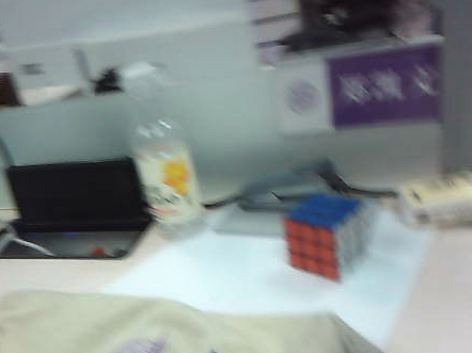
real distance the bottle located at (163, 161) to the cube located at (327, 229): 21.2 centimeters
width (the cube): 8.5 centimeters
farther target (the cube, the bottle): The bottle
